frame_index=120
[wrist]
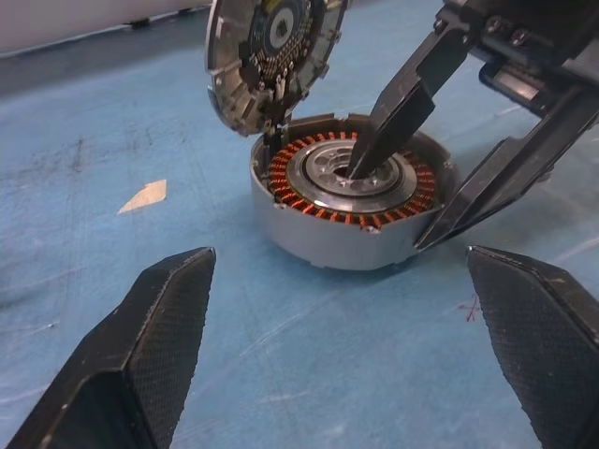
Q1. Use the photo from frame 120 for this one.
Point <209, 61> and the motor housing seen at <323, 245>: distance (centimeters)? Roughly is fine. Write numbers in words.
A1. eight centimetres

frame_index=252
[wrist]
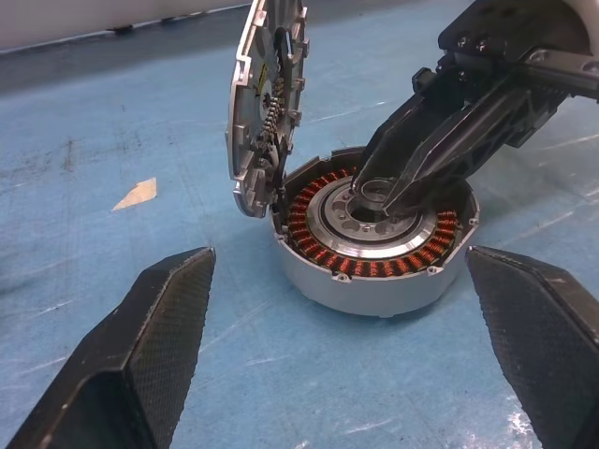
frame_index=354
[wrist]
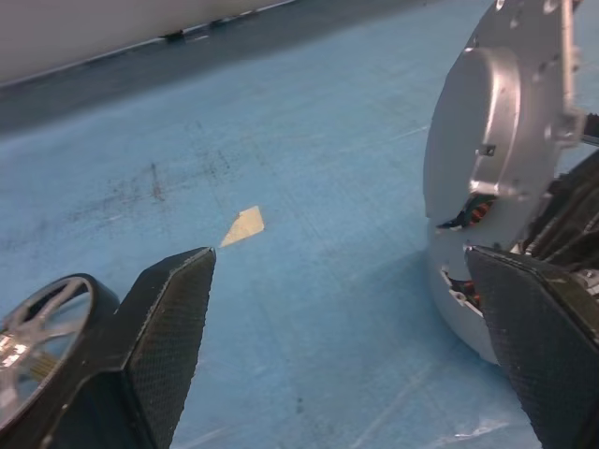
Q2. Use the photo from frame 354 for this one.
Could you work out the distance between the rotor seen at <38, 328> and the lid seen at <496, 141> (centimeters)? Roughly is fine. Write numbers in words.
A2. twenty-one centimetres

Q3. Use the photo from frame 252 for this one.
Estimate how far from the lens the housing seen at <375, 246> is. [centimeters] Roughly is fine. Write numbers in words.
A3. sixteen centimetres

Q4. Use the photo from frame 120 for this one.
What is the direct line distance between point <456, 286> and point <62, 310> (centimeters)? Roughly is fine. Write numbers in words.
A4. eighteen centimetres

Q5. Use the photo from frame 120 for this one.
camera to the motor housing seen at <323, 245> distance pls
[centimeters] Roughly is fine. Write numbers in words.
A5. fifteen centimetres

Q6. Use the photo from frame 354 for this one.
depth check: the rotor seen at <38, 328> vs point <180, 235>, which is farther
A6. point <180, 235>

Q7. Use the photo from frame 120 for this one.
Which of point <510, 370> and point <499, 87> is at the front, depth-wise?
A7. point <510, 370>

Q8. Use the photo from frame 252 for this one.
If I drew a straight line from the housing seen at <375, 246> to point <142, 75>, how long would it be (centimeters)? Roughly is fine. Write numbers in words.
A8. thirty-eight centimetres

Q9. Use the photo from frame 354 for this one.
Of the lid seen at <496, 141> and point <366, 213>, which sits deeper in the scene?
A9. point <366, 213>

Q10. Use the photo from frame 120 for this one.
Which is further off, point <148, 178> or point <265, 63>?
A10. point <148, 178>

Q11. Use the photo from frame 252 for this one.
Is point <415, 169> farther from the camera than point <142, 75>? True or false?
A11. false

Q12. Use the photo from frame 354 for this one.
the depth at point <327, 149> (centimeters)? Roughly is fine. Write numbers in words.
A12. twenty-seven centimetres

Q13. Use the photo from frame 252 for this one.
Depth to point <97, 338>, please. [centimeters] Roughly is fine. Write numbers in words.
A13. six centimetres

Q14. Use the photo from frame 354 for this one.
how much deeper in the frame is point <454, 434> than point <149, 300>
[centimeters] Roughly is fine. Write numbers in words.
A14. seven centimetres

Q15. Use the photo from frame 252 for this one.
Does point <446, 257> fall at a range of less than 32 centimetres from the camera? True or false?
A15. true

